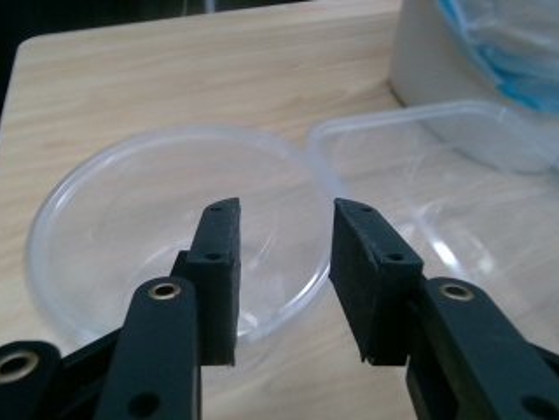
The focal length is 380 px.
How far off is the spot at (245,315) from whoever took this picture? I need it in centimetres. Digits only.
18.8

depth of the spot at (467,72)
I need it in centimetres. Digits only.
25.7

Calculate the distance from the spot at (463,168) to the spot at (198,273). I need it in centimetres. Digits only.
25.3

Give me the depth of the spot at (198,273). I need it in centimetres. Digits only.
7.3

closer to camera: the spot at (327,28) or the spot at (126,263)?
spot at (126,263)

